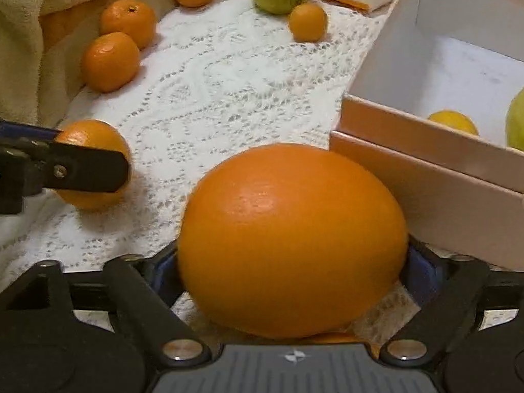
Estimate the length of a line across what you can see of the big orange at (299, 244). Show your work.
Physical size ≈ 6.5 cm
Edges: (183, 216), (401, 269)
Apparent size = sqrt((401 - 183)^2 + (269 - 216)^2) = 224 px
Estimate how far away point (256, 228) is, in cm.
9.5
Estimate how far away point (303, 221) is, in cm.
9.6
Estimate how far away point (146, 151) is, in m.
0.20
